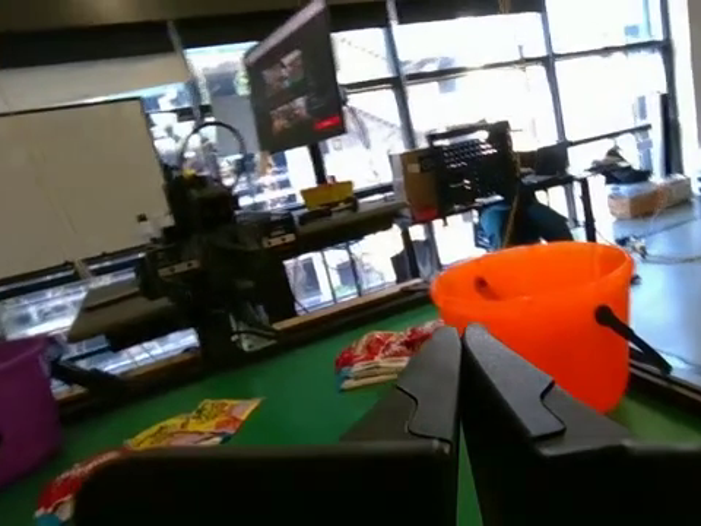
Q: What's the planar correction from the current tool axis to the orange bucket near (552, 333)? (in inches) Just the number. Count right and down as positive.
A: 3.6, 4.7
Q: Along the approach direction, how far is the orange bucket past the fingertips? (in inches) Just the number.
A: 8.7
